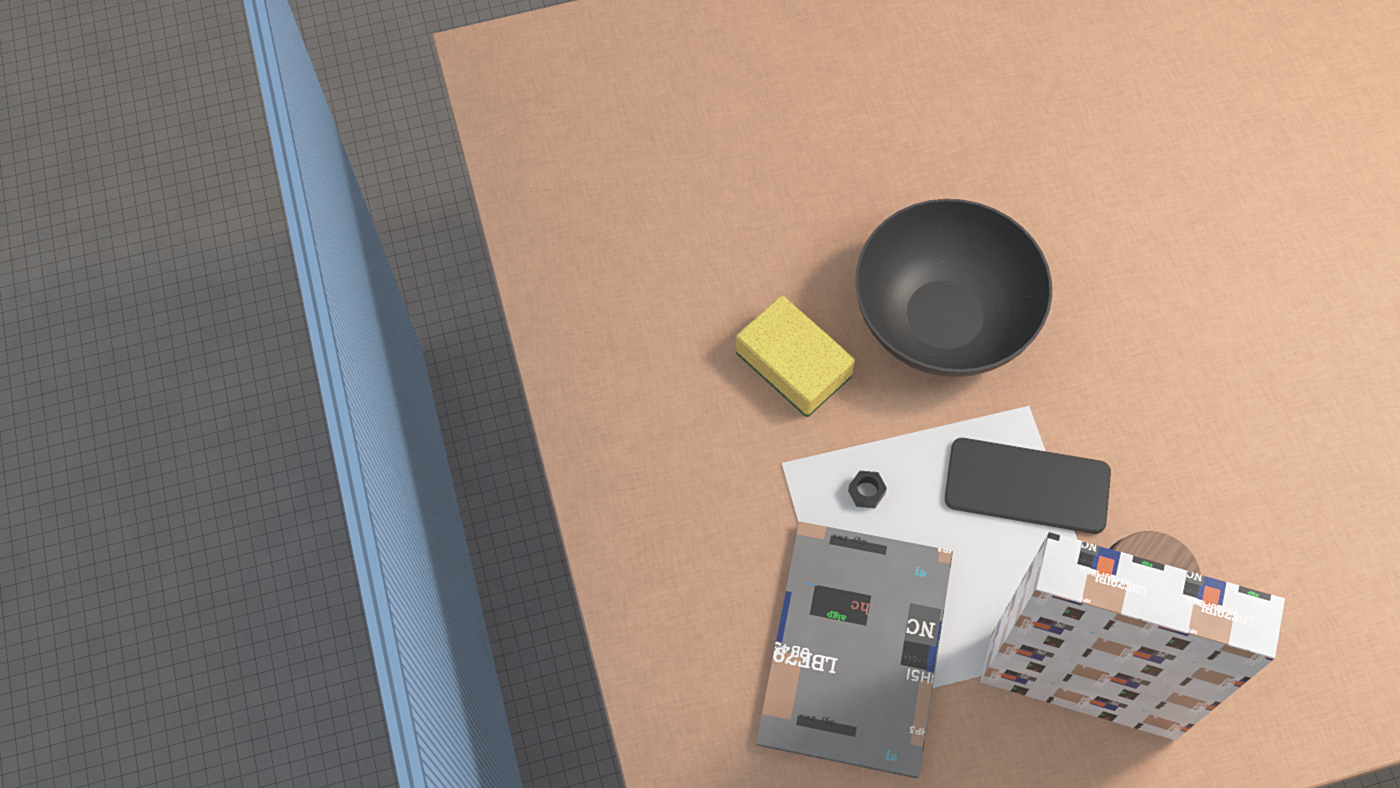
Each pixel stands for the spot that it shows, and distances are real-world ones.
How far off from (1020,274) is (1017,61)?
292 mm

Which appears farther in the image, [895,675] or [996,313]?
[996,313]

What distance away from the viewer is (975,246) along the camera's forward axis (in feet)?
5.445

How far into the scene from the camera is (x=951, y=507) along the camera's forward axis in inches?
61.42

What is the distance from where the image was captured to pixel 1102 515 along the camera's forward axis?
1.552 metres

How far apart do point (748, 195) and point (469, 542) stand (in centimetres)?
86.6

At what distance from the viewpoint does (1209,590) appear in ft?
4.033

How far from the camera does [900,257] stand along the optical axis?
5.442ft

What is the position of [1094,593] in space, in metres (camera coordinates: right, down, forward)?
(0.303, 0.153, 1.229)

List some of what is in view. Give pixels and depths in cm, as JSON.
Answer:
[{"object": "box", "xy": [1129, 637], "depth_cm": 126.3}, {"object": "nut", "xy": [872, 480], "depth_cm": 156.8}]

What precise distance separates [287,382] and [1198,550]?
1.460 meters

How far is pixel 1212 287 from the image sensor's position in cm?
166.6

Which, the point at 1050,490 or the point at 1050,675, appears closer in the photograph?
the point at 1050,675

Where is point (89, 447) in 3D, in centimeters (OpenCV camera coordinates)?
(-92.7, 8.1, 242.7)

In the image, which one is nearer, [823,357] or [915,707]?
[915,707]

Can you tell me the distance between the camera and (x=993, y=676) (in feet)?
4.804

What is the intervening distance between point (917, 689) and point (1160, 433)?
368 mm

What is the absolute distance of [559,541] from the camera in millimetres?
2356
